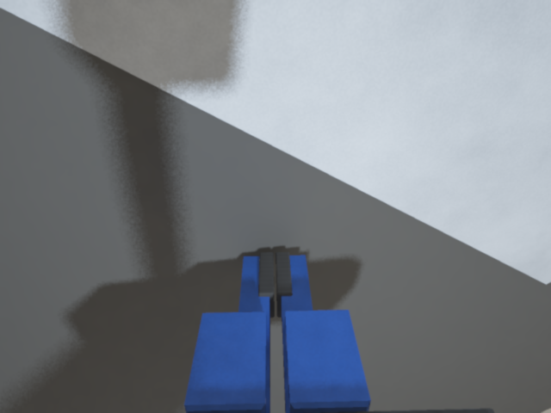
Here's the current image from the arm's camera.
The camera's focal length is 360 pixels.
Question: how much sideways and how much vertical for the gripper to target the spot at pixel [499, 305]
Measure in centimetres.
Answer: 15.0 centimeters to the right; 8.1 centimeters down

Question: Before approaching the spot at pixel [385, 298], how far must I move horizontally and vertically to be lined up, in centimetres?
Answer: 6.3 centimeters to the right; 5.0 centimeters down

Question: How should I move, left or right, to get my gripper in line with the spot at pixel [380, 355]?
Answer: right

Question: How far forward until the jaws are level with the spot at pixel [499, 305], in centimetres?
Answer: 4.9 centimeters

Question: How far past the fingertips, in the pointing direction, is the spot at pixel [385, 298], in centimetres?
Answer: 2.7 centimeters

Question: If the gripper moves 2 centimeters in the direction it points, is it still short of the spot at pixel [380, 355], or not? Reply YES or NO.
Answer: YES

